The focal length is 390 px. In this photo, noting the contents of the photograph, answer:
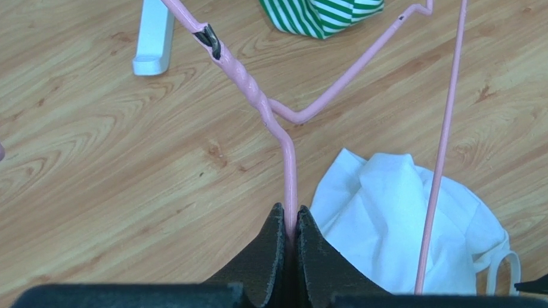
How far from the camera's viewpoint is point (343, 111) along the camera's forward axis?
15.77 inches

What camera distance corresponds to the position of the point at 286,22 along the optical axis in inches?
16.45

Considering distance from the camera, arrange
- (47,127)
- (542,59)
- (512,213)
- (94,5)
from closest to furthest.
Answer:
(512,213) → (542,59) → (47,127) → (94,5)

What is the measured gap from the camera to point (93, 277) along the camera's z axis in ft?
1.266

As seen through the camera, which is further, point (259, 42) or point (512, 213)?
point (259, 42)

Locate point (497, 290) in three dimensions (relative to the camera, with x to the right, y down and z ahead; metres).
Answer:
(0.206, 0.126, 0.340)

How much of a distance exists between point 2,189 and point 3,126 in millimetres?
72

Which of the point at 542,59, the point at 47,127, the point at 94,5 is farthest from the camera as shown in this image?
the point at 94,5

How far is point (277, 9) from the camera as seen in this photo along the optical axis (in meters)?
0.423

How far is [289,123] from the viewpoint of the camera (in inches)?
15.89

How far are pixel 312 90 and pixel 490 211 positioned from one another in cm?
21.1

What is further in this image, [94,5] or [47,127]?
[94,5]

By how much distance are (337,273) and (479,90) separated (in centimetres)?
37.8

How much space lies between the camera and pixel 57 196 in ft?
1.351

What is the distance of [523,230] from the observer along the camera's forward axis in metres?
0.351

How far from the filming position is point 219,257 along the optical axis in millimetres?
377

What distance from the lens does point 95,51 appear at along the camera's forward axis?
1.481 feet

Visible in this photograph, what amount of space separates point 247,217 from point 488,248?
226 millimetres

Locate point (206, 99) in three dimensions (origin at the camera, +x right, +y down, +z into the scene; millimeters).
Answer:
(-72, -59, 421)

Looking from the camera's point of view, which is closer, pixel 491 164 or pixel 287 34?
pixel 491 164

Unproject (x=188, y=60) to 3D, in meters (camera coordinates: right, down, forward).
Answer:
(-0.094, -0.103, 0.435)

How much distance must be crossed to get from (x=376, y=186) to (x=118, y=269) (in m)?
0.263

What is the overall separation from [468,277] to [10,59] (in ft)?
1.756
